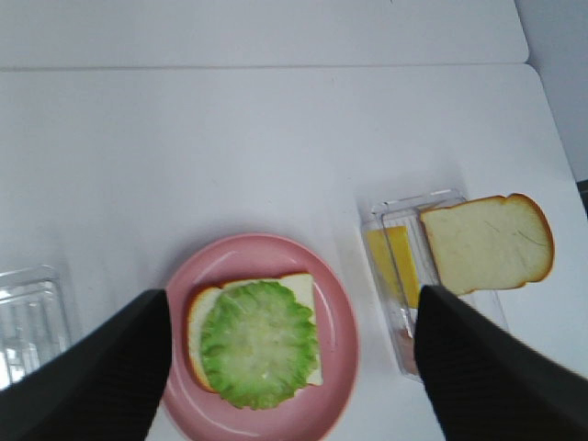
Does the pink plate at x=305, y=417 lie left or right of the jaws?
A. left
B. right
B
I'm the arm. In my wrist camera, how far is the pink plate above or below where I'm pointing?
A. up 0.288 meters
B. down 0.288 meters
B
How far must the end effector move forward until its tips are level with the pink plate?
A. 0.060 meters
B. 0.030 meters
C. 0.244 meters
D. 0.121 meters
C
